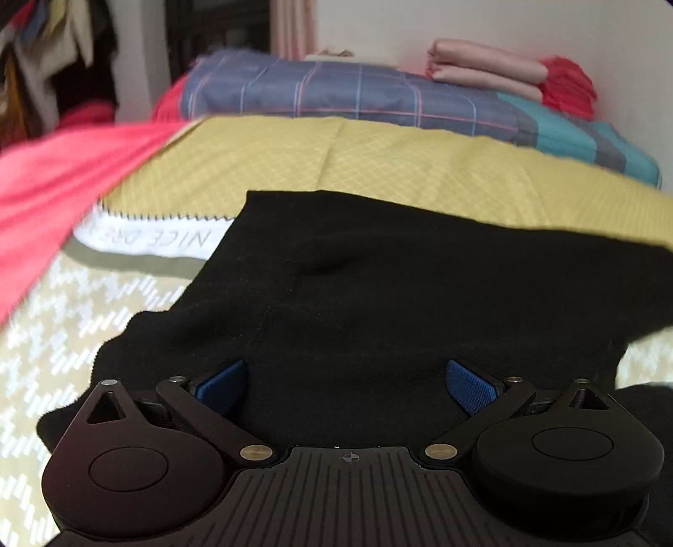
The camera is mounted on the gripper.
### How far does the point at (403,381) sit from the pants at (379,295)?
approx 6.3 cm

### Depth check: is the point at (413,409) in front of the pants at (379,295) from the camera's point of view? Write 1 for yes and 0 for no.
1

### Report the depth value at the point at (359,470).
Approximately 5.8 cm.

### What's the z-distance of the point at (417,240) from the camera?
Approximately 22.7 cm.

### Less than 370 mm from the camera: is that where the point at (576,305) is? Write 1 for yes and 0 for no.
1

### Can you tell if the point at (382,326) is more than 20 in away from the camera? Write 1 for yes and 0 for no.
0

